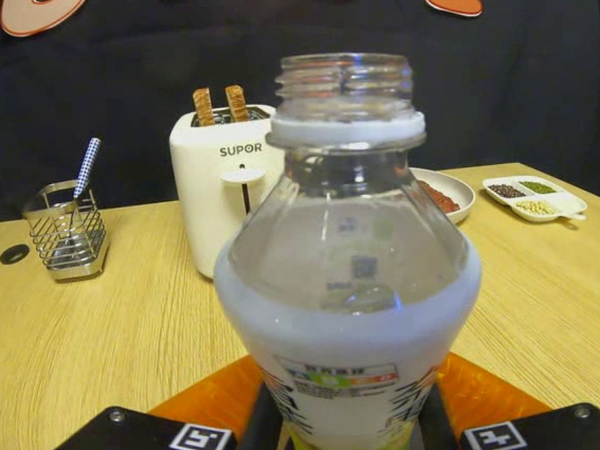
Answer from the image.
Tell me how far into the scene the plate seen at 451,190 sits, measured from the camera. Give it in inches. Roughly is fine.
19 in
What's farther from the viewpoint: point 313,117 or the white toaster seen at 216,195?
the white toaster seen at 216,195
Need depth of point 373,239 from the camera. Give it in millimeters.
69 mm
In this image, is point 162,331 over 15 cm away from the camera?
yes
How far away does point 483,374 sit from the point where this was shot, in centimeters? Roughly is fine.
10 cm
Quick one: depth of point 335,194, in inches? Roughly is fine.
3 in
